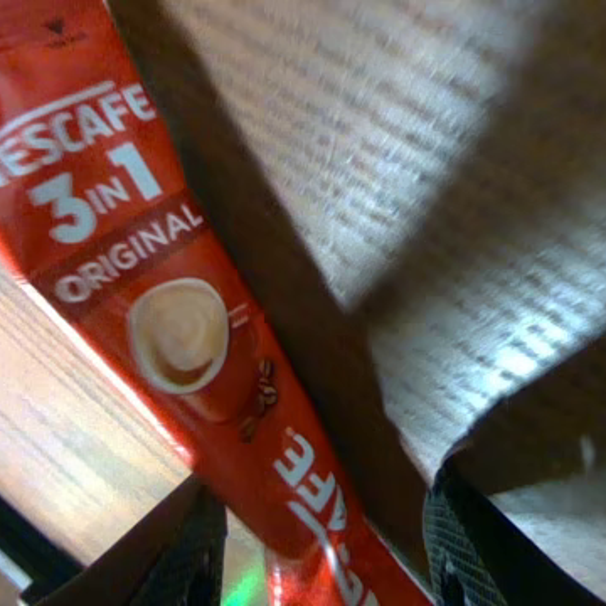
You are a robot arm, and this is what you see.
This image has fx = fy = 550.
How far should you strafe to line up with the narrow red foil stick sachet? left 0.039 meters
